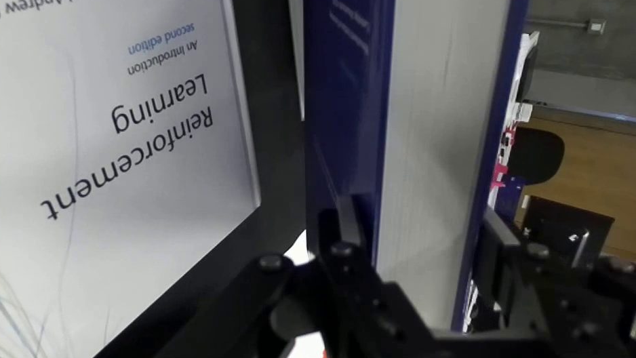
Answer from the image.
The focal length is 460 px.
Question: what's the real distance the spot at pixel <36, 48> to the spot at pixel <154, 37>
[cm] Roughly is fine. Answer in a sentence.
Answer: As the crow flies, the spot at pixel <36, 48> to the spot at pixel <154, 37> is 6 cm.

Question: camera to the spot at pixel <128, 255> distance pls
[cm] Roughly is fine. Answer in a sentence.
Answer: Along the camera's viewing axis, the spot at pixel <128, 255> is 23 cm out.

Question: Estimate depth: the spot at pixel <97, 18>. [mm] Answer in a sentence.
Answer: From the lens, the spot at pixel <97, 18> is about 185 mm away.

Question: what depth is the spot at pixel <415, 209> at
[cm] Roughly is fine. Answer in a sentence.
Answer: In camera coordinates, the spot at pixel <415, 209> has a depth of 14 cm.

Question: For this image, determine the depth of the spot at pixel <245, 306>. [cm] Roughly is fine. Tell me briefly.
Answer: The spot at pixel <245, 306> sits 10 cm from the camera.

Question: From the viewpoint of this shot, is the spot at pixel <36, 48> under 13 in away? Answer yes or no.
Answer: Yes

